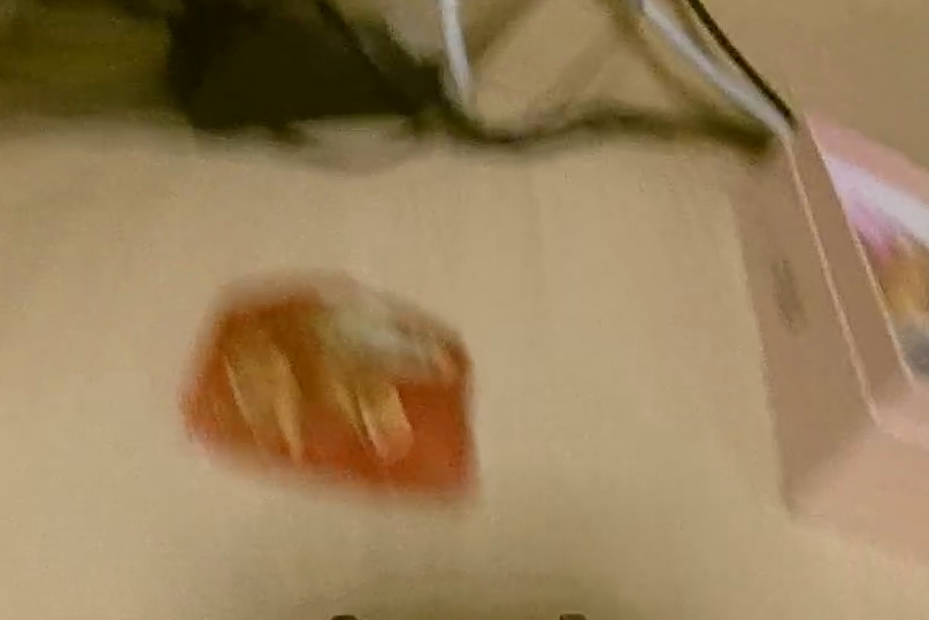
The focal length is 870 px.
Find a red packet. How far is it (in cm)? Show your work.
Position in the image: (340, 381)
Endpoints: (204, 350), (467, 406)
Span in pixels = √((467 - 204)² + (406 - 350)²) = 269 px
Physical span ≈ 7.7 cm
Distance = focal length · physical span / span in pixels = 870 · 7.7 / 269 = 24.9 cm
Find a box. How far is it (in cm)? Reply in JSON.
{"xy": [890, 453], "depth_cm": 25.6}
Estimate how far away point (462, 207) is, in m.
0.345
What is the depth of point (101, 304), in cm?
25.6
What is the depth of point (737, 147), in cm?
44.0
